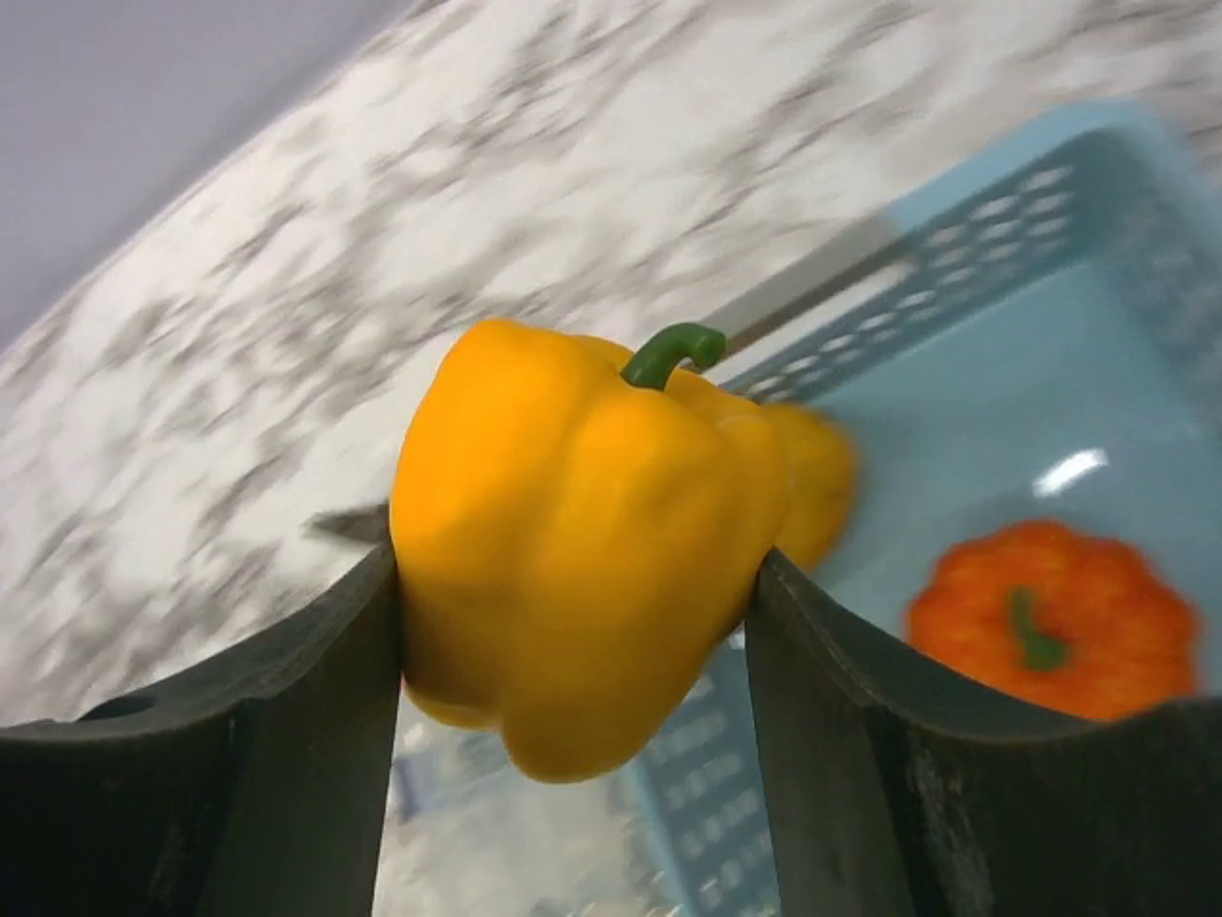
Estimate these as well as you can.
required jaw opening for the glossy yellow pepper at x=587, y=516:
62 millimetres
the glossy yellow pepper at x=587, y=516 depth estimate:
117 millimetres
